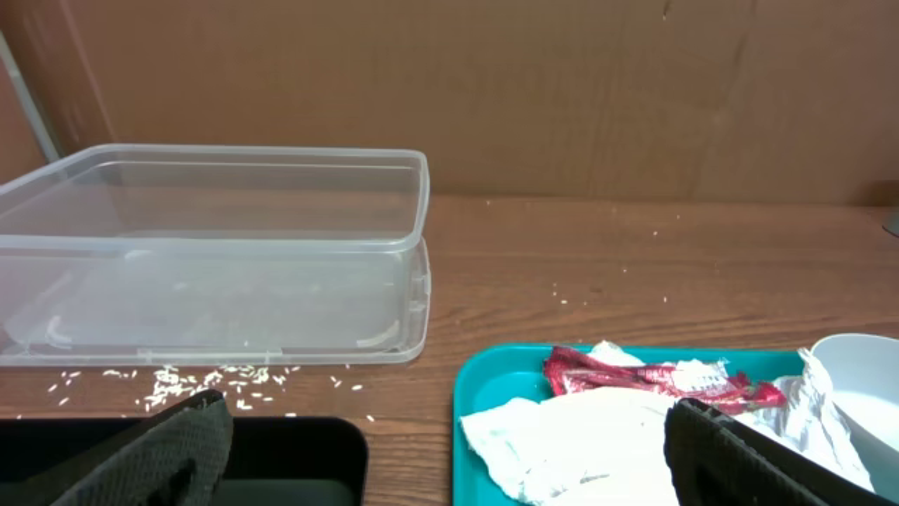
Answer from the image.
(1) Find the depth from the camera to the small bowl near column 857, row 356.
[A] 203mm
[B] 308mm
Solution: [B]
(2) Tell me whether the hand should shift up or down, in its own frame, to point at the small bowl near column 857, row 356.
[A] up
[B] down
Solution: [B]
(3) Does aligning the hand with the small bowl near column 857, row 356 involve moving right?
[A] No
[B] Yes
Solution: [B]
